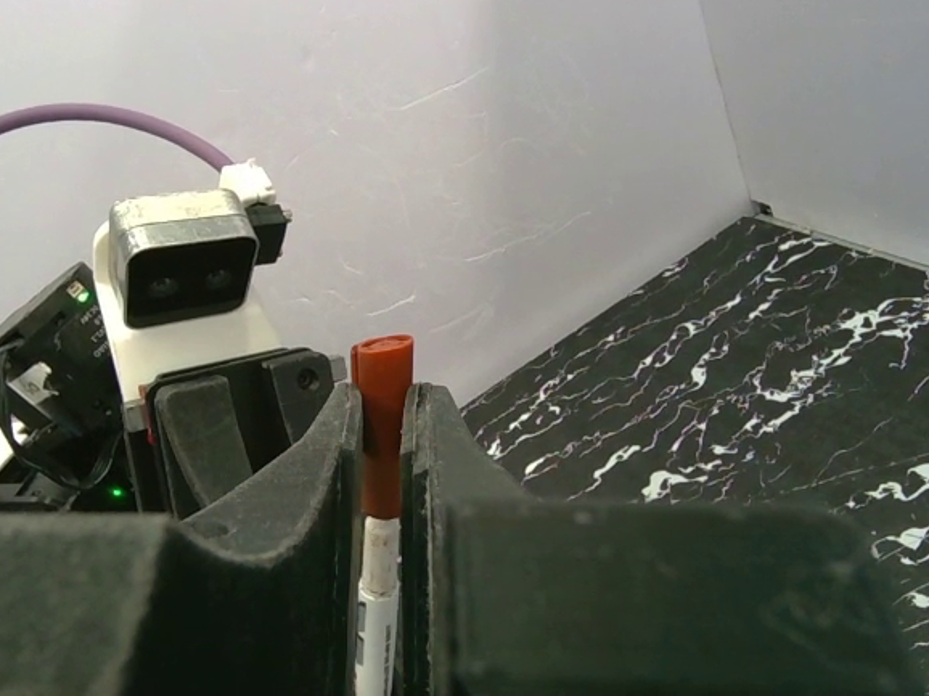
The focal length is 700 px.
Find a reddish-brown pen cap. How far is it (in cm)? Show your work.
Location: (383, 415)
Opposite edges: (381, 338), (381, 518)
Size in pixels = 518 - 338 = 180 px
Actual size ≈ 3.6 cm
Depth = focal length * actual size / size in pixels = 700 * 3.6 / 180 = 14.0 cm
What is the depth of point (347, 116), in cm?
70.0
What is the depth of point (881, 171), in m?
0.70
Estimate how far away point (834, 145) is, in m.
0.73
